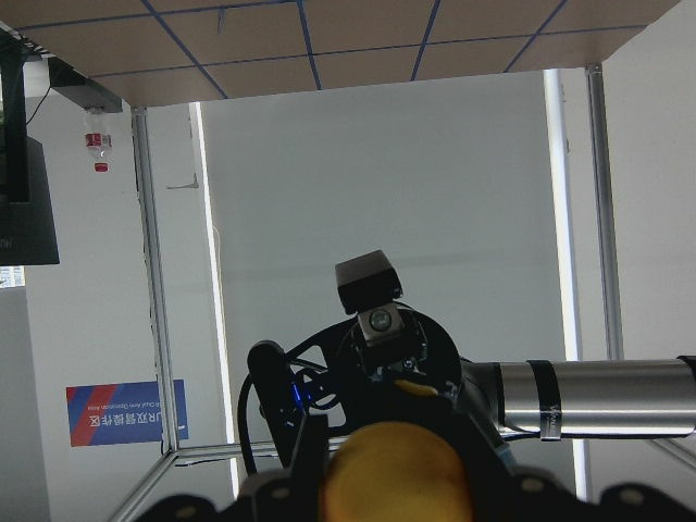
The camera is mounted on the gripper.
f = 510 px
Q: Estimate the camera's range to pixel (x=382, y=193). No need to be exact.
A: 244 cm
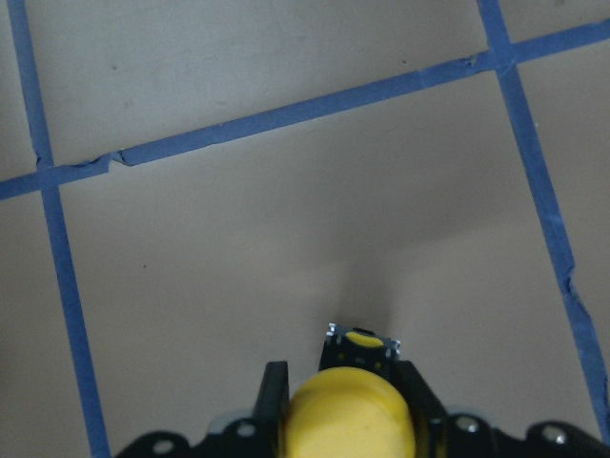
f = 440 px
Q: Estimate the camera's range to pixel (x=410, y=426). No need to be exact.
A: 13 cm
